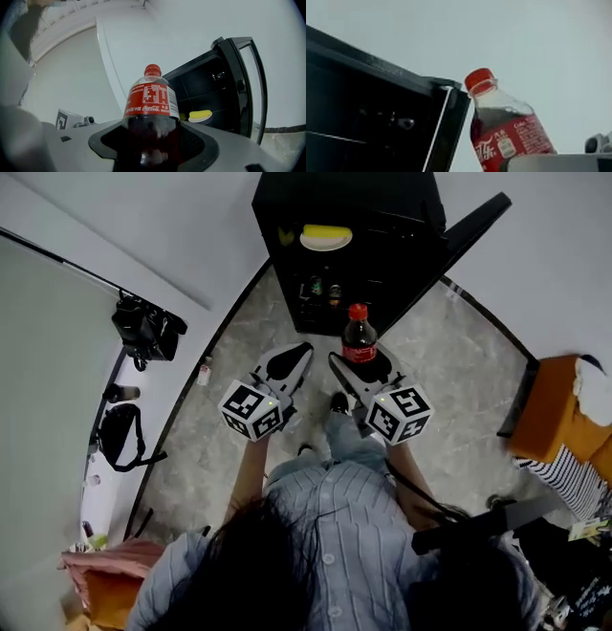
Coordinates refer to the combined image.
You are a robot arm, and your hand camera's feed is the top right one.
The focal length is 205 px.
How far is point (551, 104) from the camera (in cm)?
128.6
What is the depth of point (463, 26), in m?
1.128
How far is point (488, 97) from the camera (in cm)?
17.4
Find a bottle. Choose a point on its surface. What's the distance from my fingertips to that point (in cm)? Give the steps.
Where the fingertips would meet: pixel (451, 171), depth ≈ 11.0 cm
Bottle: pixel (506, 129), depth ≈ 14.6 cm
Ahead = object depth − fingertip depth = 14.6 − 11.0 = 3.6 cm
Right of the fingertips ≈ 4.3 cm
Down from the fingertips ≈ -1.4 cm
Total distance = √(ahead² + right² + down²) = √(3.6² + 4.3² + (-1.4)²) = 5.8 cm
